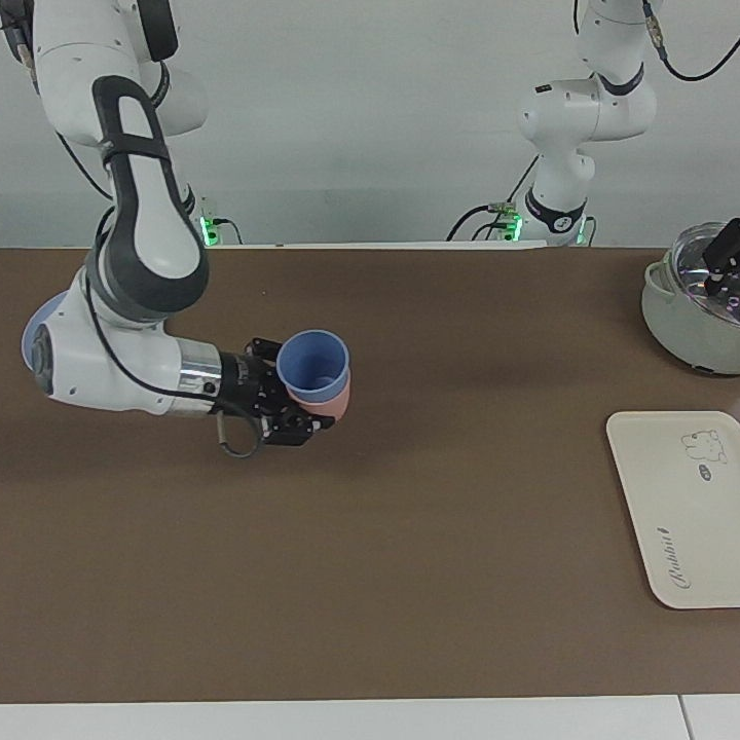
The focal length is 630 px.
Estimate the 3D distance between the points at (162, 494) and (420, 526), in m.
0.385
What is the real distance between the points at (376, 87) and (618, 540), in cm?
126.5
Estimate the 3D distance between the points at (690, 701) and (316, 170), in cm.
155.0
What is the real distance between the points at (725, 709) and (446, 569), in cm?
37.5
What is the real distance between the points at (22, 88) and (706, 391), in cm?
171.1
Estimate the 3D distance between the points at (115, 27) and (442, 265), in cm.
70.3
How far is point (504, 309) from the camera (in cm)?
116.4
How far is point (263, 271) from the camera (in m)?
1.205
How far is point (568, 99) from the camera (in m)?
1.105
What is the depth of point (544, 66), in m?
1.614
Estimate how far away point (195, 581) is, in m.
0.865
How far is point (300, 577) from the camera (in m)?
0.871
